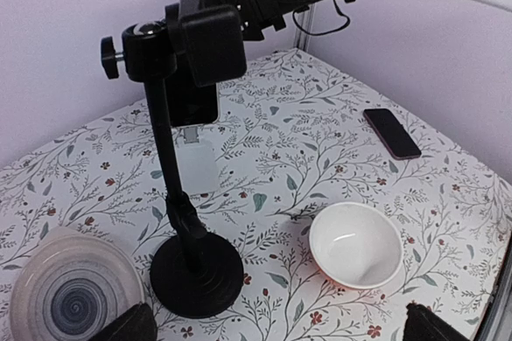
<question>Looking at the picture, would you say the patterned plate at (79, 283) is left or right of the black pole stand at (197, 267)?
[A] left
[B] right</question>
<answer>[A] left</answer>
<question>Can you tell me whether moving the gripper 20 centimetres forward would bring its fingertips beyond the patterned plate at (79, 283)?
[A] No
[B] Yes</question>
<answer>[B] Yes</answer>
